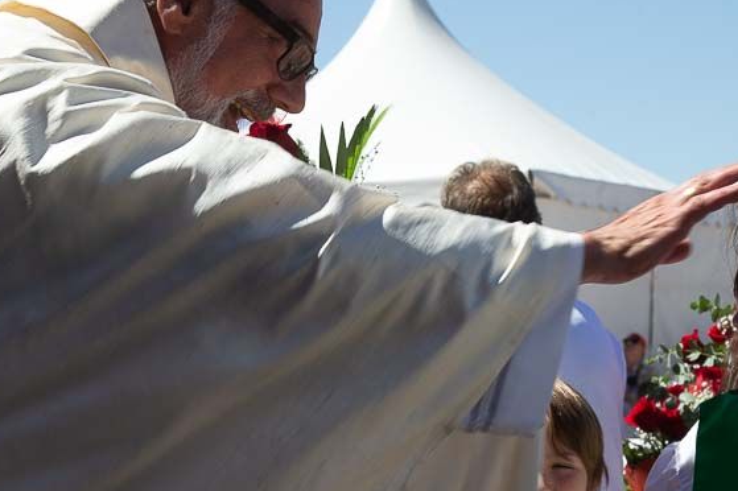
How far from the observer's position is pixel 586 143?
13.2 meters

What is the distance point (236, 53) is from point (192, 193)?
0.91m

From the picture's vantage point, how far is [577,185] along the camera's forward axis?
36.3 ft

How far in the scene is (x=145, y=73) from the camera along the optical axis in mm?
2661

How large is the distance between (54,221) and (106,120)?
0.52 ft

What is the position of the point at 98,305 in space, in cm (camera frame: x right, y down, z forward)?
(-37, 8, 201)

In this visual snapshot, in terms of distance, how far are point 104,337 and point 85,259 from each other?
0.11 m

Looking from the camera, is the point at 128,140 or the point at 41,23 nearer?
the point at 128,140

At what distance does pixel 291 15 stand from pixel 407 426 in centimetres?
115

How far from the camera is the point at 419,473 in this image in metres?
2.08

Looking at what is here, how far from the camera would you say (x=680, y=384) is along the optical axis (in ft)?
12.4

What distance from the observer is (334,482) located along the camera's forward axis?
1993 mm

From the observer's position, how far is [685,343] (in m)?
3.89

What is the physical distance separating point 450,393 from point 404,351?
3.4 inches

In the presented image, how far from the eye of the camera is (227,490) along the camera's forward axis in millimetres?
1995

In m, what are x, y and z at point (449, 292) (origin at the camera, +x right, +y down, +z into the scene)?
(0.11, 0.06, 1.98)

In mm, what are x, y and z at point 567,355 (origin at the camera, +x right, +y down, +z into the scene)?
(567, 316, 4158)

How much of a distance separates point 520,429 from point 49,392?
66 cm

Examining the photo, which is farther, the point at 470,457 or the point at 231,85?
the point at 231,85

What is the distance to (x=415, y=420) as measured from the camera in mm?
1983

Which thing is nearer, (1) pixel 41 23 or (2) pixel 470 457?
(2) pixel 470 457
